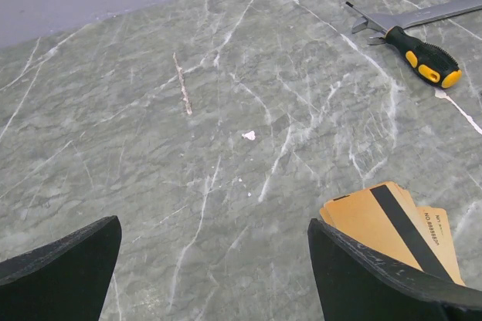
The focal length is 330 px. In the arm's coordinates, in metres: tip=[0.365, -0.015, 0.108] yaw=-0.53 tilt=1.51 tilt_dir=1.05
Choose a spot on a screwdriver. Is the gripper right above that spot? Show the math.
Screwdriver: pixel (432, 63)
Spot straight below the gripper: (237, 294)
Error right in the image: about 0.180 m
Error up in the image: about 0.189 m
Image right, in the arm's axes = (cos(yaw), sin(yaw)) = (cos(-0.53), sin(-0.53)) = (0.863, -0.506)
Image up, in the arm's axes = (-sin(yaw), cos(yaw)) = (0.506, 0.863)
Move = error right * image right + error up * image up = 0.180 * (0.863, -0.506) + 0.189 * (0.506, 0.863) = (0.251, 0.072) m
Target = tip + move = (0.365, -0.015) + (0.251, 0.072) = (0.616, 0.057) m
Distance to move = sqrt(0.251^2 + 0.072^2) = 0.261 m
Lined up (within 0.02 m)? 0.261 >= 0.02, so no
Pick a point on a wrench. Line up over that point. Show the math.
Wrench: pixel (419, 17)
Spot straight below the gripper: (237, 294)
Error right in the image: about 0.204 m
Error up in the image: about 0.289 m
Image right, in the arm's axes = (cos(yaw), sin(yaw)) = (cos(-0.53), sin(-0.53)) = (0.863, -0.506)
Image up, in the arm's axes = (-sin(yaw), cos(yaw)) = (0.506, 0.863)
Move = error right * image right + error up * image up = 0.204 * (0.863, -0.506) + 0.289 * (0.506, 0.863) = (0.322, 0.146) m
Target = tip + move = (0.365, -0.015) + (0.322, 0.146) = (0.687, 0.131) m
Distance to move = sqrt(0.322^2 + 0.146^2) = 0.354 m
Lined up before moving (within 0.02 m)? 0.354 >= 0.02, so no
